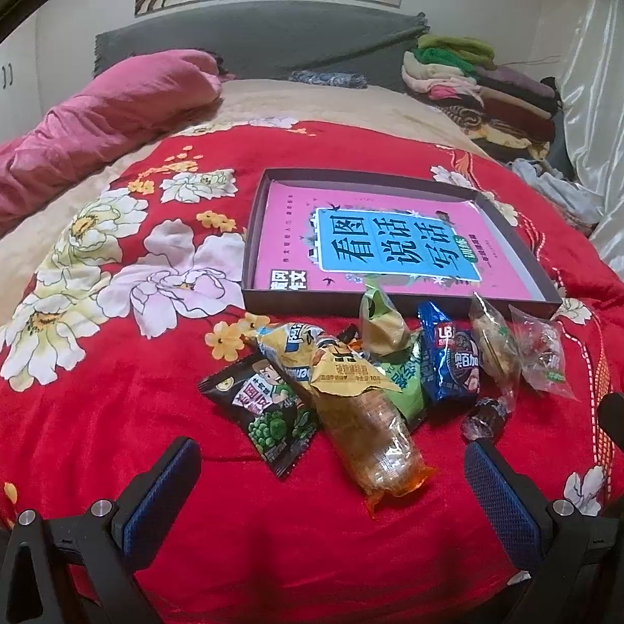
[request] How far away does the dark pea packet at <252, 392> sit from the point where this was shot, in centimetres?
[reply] I'd estimate 17.7 cm.
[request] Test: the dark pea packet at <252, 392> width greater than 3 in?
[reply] no
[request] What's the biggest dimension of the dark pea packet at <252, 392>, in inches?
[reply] Looks like 2.7 in.
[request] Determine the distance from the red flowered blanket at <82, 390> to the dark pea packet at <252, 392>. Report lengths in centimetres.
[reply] Best guess: 14.3 cm.
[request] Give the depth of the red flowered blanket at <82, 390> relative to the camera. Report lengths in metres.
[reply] 0.180 m or so.
